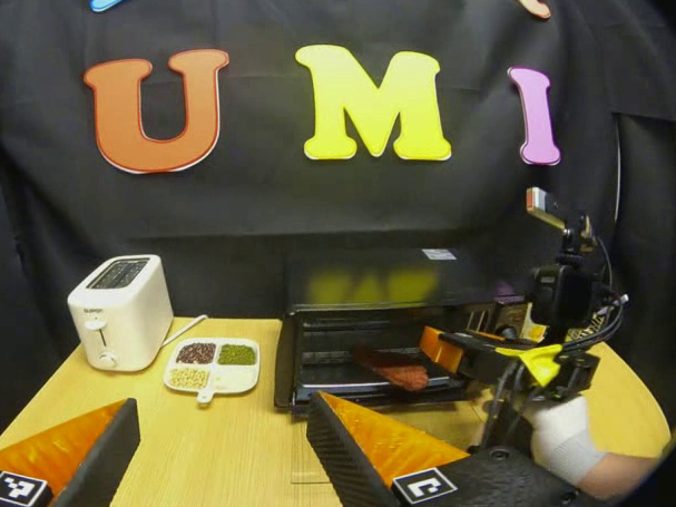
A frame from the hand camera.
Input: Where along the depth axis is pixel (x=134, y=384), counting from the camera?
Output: 448 mm.
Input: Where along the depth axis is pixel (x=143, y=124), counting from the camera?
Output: 600 mm.
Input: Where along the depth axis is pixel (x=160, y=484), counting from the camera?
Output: 293 mm.
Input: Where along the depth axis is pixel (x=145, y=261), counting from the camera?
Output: 581 mm.
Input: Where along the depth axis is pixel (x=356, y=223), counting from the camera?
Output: 757 mm.
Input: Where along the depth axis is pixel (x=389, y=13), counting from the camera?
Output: 645 mm.
